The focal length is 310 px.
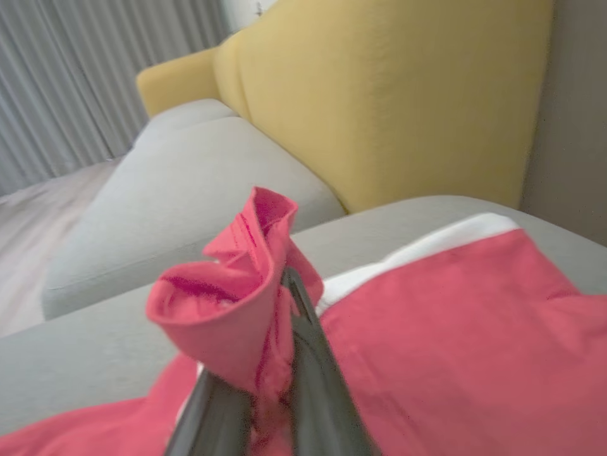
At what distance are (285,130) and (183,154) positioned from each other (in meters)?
0.297

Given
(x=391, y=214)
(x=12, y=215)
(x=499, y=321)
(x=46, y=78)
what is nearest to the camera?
(x=499, y=321)

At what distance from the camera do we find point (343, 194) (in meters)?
0.588

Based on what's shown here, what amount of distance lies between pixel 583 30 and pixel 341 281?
1.745 feet

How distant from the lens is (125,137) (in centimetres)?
308.3

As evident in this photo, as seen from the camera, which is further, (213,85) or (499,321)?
(213,85)

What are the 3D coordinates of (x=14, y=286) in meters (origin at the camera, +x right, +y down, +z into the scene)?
(-1.240, 0.246, 1.174)

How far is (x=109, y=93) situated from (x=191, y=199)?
10.221 feet

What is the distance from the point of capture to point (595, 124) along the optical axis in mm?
484

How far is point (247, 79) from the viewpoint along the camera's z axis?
1.234 m

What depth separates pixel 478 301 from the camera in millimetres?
186

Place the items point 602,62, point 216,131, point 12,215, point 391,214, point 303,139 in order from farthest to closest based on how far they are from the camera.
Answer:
point 12,215
point 216,131
point 303,139
point 602,62
point 391,214

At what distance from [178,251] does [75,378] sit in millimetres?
277

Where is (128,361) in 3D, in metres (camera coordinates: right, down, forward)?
(-0.142, 0.109, 0.231)

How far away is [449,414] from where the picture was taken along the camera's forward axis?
13.8 cm

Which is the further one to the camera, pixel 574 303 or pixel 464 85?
pixel 464 85

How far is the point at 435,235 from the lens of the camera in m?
0.225

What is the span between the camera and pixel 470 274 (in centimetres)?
20.5

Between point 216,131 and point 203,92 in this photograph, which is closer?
point 216,131

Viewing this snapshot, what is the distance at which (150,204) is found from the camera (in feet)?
1.932

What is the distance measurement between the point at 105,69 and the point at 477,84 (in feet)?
11.175

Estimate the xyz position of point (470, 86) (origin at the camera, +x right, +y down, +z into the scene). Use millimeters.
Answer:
(229, -194, 465)

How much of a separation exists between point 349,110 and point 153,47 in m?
3.198
